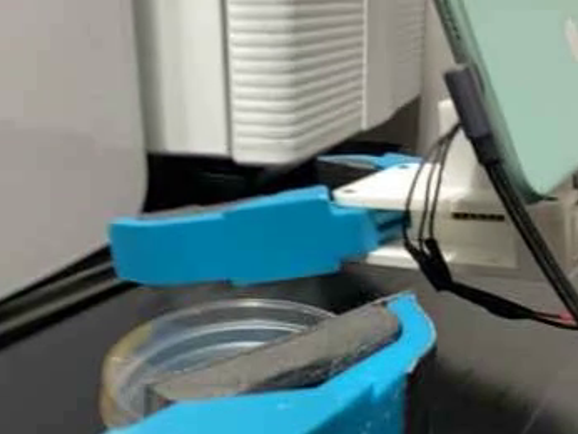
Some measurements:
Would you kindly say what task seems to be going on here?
Grasping or placing a clear round dish
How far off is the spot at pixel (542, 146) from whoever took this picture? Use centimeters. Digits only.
20.7
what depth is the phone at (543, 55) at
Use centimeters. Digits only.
22.3
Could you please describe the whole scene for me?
A gripper with bright blue jaws, one showing a worn grey pad, is positioned around a clear, round, shallow dish on a dark surface. To the right are a white mount, black cables and a mint-green device that looks like a phone. Large white or light grey equipment fills the background.
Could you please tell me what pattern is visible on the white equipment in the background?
It has a series of parallel horizontal ridges or slats, like a vent.
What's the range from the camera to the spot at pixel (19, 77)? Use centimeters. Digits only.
34.9
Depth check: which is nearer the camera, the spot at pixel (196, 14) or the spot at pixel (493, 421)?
spot at pixel (493, 421)
